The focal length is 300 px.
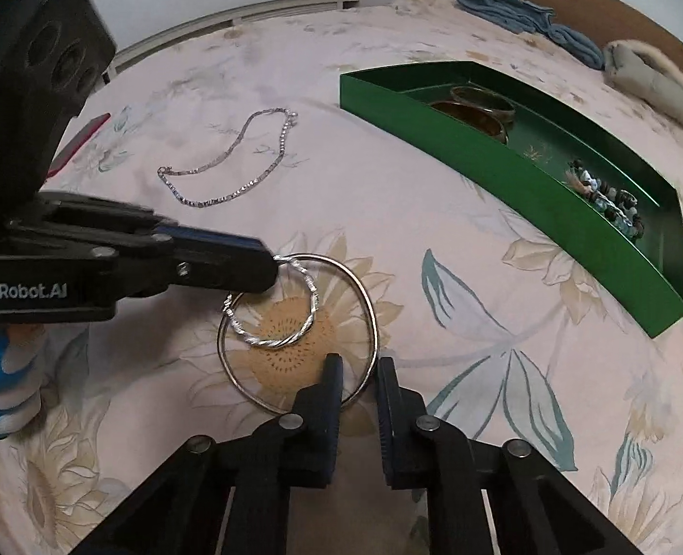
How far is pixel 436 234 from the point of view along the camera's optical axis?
0.477 ft

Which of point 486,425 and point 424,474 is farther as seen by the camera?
point 486,425

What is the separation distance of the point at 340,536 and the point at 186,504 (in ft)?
0.195

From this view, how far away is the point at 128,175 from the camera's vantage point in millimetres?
213

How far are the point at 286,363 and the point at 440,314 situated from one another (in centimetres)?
6.6

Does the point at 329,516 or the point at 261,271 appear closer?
the point at 329,516

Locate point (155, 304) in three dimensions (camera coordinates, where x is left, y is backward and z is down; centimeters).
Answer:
(9.4, -12.9, 1.3)

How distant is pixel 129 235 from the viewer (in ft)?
0.252

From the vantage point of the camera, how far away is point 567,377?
0.321 feet

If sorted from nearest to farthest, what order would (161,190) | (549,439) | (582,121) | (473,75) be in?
(549,439)
(161,190)
(582,121)
(473,75)

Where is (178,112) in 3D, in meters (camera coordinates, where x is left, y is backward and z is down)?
(0.201, -0.286, -0.201)

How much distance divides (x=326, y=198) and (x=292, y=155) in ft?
0.179

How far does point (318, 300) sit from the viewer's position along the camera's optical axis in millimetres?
127

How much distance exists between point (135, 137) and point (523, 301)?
0.405 m

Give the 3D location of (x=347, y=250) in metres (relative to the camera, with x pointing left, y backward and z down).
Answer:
(-0.003, -0.142, -0.013)

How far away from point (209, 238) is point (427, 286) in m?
0.092

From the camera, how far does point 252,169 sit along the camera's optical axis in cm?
18.7

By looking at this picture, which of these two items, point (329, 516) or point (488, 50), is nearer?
point (329, 516)

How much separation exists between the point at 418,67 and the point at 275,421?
1.072 ft

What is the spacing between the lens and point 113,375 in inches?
4.25

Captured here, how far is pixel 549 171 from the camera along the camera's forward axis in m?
0.184

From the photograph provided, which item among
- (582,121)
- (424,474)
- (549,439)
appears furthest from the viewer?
(582,121)

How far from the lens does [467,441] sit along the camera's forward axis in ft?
0.211
